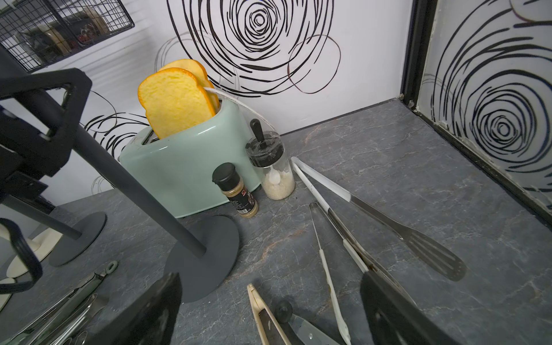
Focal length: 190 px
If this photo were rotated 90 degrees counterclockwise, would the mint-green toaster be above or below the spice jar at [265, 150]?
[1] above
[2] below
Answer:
[2] below
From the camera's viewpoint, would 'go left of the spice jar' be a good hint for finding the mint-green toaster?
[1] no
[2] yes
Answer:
[2] yes
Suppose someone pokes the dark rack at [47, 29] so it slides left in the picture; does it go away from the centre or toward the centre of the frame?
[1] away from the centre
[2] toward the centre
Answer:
[1] away from the centre
